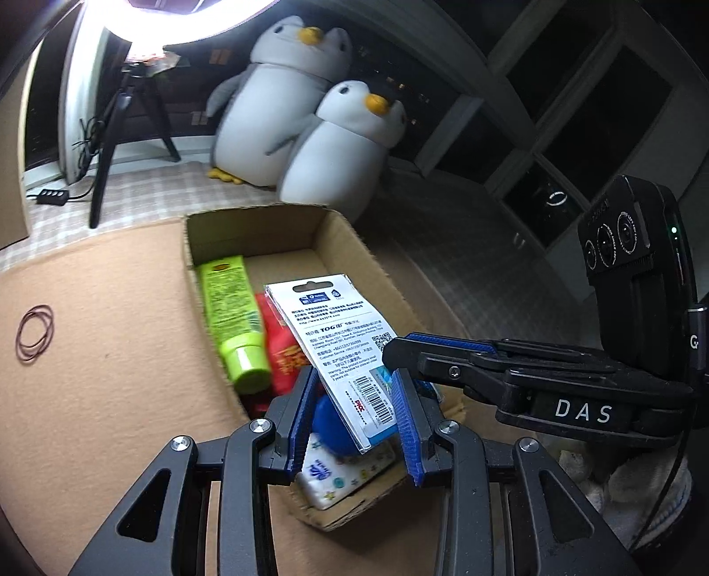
Calculate the distance from the blue lid at [330, 425] to the green tube at [231, 319]. [inches] Round it. Spell it out.

Four inches.

By what amount is the spot at [503, 197] deeper than the green tube at [231, 319], in inches? Round it. Spell it out.

Forty-one inches.

Find the distance between the small tissue pack at [341, 474] and the open cardboard box at [354, 247]. [inches] Round it. Spell it out.

Eight inches.

Say the depth of the small tissue pack at [341, 474]. [inches] Round it. Spell it out.

Six inches.

